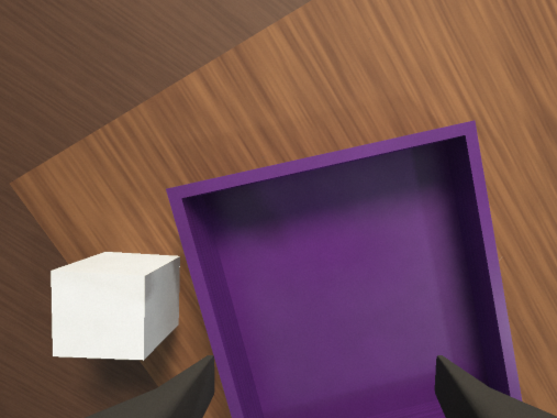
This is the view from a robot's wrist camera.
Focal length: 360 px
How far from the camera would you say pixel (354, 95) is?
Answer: 19.8 cm.
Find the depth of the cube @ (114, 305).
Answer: 18.2 cm.
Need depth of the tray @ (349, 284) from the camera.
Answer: 20.5 cm.
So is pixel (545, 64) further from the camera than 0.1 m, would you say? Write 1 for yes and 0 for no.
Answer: 1
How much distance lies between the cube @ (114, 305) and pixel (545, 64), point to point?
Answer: 25.9 cm.
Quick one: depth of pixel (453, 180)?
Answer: 18.9 cm.
